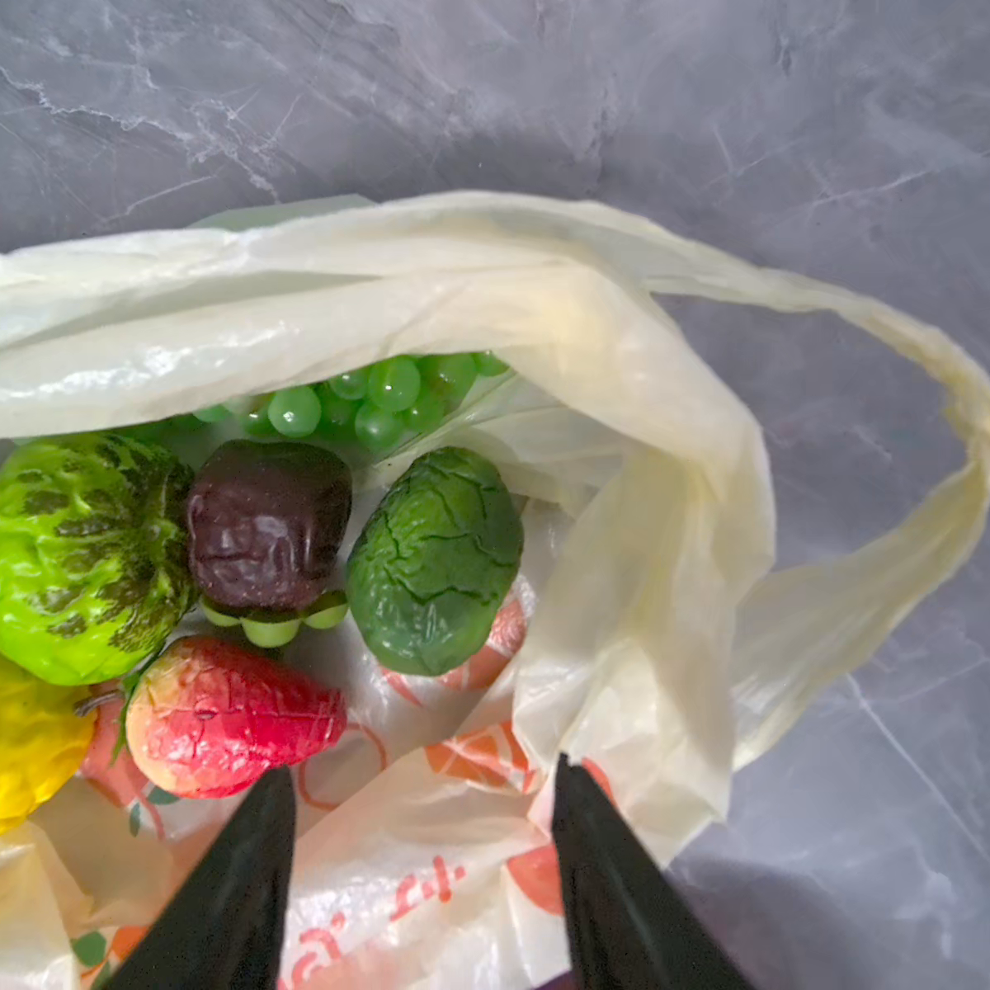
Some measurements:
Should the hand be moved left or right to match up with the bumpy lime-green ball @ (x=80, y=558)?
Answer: left
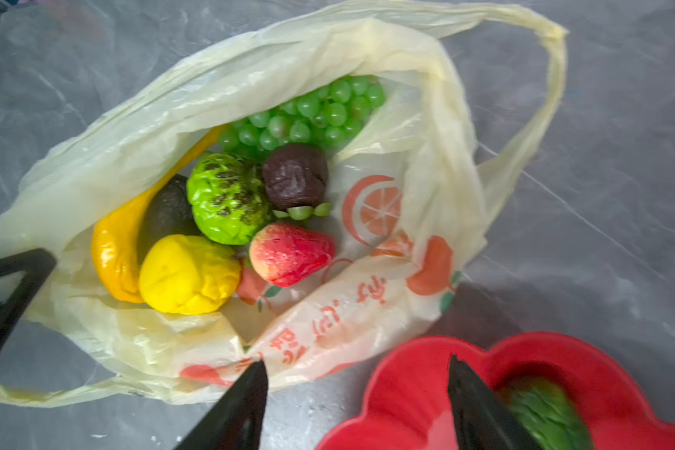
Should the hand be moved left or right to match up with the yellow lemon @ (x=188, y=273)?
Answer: left
